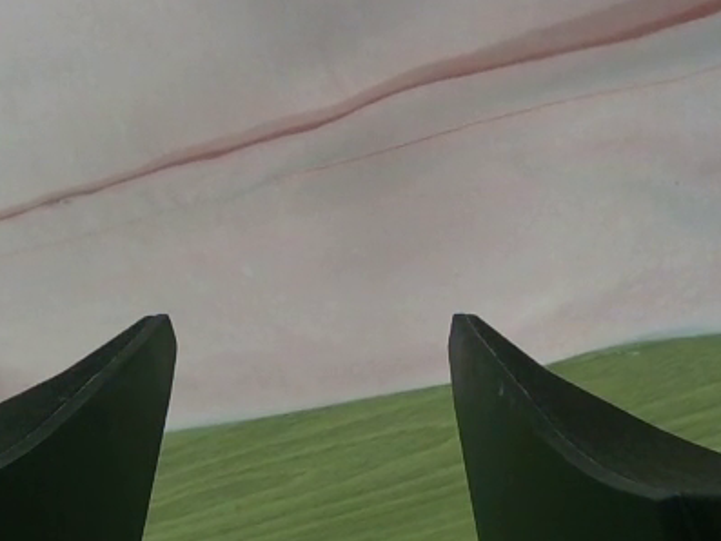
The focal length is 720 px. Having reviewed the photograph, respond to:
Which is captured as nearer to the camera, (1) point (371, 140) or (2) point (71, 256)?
(1) point (371, 140)

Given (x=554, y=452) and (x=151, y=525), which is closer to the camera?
(x=554, y=452)

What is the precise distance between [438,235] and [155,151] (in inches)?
3.77

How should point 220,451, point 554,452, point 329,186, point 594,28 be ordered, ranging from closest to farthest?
point 554,452 → point 594,28 → point 329,186 → point 220,451

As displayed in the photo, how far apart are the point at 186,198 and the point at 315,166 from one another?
4.5 centimetres

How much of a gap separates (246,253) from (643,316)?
5.39 inches

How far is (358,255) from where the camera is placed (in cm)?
24.0

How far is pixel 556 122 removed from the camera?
0.214 m

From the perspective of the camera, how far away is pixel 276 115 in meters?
0.218

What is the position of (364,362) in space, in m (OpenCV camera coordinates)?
(0.001, 0.033, 0.261)

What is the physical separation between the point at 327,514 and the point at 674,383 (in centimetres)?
14.6

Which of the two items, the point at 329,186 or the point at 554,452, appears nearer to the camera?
the point at 554,452

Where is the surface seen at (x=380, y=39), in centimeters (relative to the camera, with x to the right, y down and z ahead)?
(0.6, -6.8, 20.5)

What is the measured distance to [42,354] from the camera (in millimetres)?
266

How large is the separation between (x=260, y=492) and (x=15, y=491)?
229 mm

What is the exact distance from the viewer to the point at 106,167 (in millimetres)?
229

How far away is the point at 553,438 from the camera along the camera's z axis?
85 millimetres

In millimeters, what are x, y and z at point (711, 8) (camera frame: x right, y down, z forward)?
(98, -73, 197)

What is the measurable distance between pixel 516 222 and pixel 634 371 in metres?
0.075

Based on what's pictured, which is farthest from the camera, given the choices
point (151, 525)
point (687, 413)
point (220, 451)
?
point (151, 525)

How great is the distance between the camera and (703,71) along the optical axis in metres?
0.205

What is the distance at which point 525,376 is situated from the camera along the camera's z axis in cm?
10.9

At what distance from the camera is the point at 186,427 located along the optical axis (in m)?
0.280
